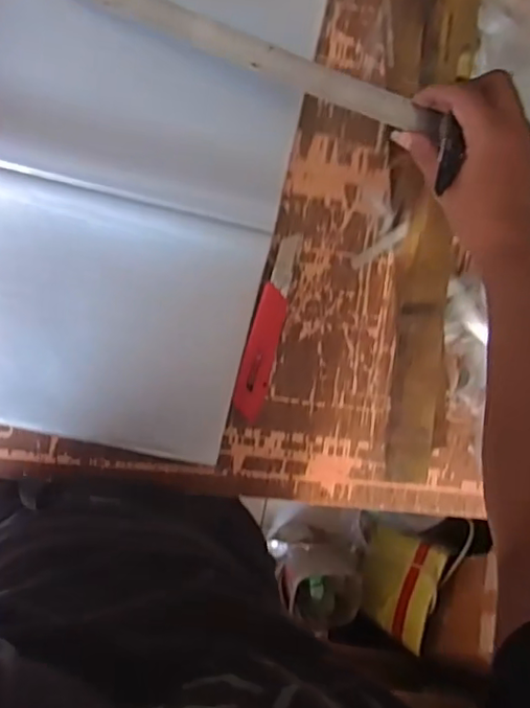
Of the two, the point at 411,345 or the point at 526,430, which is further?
the point at 411,345

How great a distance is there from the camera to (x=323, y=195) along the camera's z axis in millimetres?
622

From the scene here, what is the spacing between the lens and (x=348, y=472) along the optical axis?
0.66 m

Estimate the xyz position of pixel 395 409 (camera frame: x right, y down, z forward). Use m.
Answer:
(0.133, 0.059, 0.660)

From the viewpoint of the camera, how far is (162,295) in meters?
0.60

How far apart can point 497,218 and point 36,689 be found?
1.490 feet

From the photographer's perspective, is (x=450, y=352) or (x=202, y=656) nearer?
(x=202, y=656)

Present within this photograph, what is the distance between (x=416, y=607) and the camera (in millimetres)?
1328

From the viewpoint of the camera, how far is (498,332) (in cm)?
51.8

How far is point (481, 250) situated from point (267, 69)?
0.24 metres

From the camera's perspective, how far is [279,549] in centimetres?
140.9

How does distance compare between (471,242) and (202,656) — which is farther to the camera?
(471,242)

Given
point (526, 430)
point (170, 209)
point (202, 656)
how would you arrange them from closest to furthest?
point (202, 656), point (526, 430), point (170, 209)

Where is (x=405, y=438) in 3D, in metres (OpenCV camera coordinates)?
(0.144, 0.091, 0.666)

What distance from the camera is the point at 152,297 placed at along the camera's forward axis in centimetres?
60.3

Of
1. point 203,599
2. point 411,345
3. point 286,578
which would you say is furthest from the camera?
point 286,578

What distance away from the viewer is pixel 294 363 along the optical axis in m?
0.63

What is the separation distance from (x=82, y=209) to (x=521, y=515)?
451mm

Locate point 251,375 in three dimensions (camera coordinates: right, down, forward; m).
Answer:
(-0.015, 0.022, 0.605)

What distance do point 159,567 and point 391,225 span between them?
41.0 centimetres

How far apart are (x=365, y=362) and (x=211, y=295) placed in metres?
0.17

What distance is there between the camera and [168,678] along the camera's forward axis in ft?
0.96

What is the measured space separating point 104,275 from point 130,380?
10.6cm
